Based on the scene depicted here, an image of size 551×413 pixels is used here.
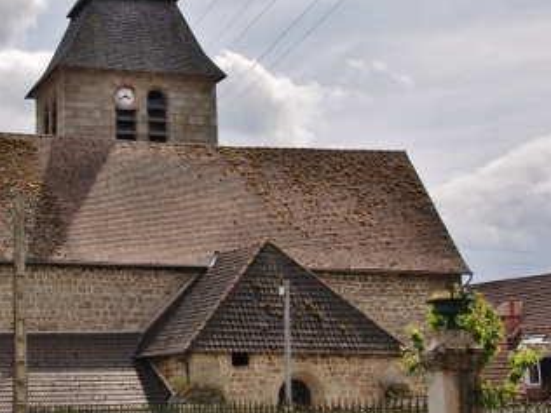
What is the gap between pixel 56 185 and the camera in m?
30.6

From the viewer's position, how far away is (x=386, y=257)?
31689mm

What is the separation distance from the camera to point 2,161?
100 feet

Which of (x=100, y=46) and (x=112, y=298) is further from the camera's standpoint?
(x=100, y=46)

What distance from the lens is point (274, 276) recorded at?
28.0 metres

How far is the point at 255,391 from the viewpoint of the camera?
85.8ft

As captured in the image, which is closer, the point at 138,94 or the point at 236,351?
the point at 236,351

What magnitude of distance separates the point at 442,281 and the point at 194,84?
11.1 metres

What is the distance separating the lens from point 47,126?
132 feet

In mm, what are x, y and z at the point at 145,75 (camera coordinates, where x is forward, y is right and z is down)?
(38492, -3918, -3963)

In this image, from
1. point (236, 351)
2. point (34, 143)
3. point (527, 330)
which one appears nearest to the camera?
point (236, 351)

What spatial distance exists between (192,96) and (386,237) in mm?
9648

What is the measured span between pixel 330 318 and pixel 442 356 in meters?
16.4

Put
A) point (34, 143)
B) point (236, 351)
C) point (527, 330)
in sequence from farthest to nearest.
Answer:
point (527, 330)
point (34, 143)
point (236, 351)

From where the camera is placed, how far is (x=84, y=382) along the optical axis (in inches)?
1046

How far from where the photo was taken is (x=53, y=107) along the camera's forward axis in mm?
39679

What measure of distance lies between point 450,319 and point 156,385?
15880mm

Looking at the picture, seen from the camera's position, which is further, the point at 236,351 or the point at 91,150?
the point at 91,150

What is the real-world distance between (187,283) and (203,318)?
11.2ft

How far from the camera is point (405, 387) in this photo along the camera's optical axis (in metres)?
27.2

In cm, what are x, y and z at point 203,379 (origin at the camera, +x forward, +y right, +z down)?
(2581, -146, 347)

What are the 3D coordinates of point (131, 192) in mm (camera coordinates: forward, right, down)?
(31164, -3513, -338)

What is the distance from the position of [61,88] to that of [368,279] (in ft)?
39.9
